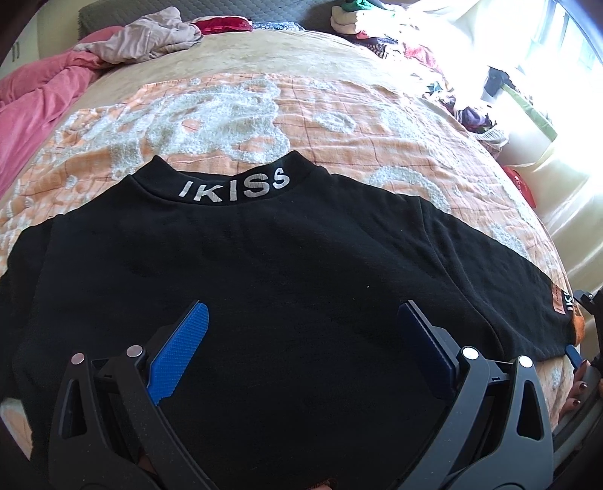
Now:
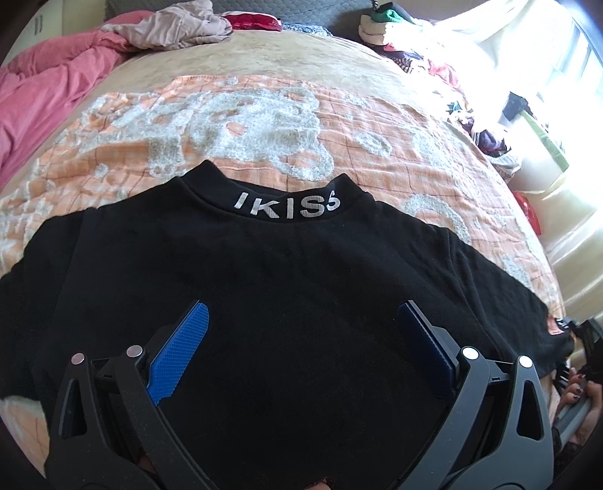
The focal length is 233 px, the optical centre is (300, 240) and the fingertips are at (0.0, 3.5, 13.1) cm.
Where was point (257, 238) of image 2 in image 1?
[201, 223]
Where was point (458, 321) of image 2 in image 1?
[438, 296]
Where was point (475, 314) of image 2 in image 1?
[459, 287]
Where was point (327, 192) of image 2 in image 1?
[271, 169]
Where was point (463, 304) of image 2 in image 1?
[443, 276]
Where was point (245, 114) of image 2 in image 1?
[202, 110]
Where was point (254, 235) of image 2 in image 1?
[198, 220]
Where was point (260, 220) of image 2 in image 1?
[205, 205]
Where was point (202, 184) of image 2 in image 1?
[152, 179]
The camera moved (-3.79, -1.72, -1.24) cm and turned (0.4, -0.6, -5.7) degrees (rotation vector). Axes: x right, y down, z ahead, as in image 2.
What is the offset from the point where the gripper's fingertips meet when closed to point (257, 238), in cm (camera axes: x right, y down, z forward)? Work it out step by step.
Match in image 1: (201, 223)
Lens distortion: too large to triangulate
Depth by eye ~ 17.0 cm
Right of the camera = (x - centre x) * depth / focal length = (257 - 300) * 17.0 / 233 = -3.1 cm
Down from the camera = (y - centre y) * depth / focal length = (238 - 240) * 17.0 / 233 = -0.1 cm
Offset = (right, down, depth) - fingertips = (-3.1, -0.1, 17.0) - (0.0, 3.5, 13.1) = (-3.1, -3.6, 3.9) cm
Between the fingers? no
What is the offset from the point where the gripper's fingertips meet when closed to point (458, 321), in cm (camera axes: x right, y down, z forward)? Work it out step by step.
Match in image 1: (438, 296)
Lens distortion: too large to triangulate
Depth by eye ~ 16.0 cm
Right of the camera ~ 13.8 cm
Down from the camera ~ 7.1 cm
Offset = (right, down, depth) - fingertips = (13.8, 7.1, 16.0) - (0.0, 3.5, 13.1) = (13.8, 3.6, 2.9) cm
Between the fingers? no
